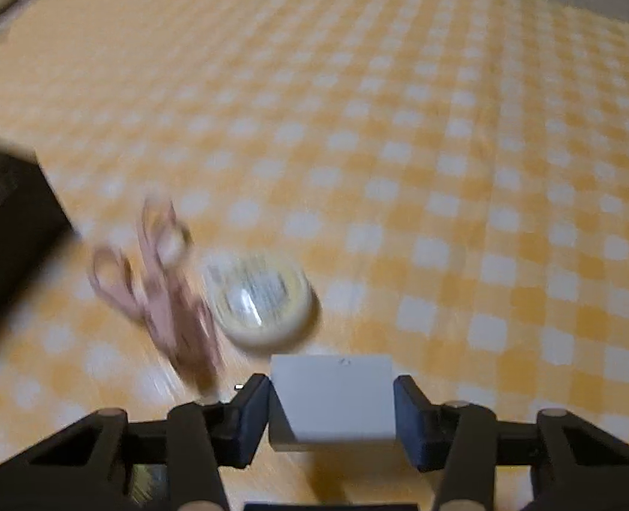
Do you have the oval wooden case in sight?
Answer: no
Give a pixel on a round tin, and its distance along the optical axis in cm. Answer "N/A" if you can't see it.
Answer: (263,299), 22 cm
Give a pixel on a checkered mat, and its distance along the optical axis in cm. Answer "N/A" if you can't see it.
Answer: (506,146), 30 cm
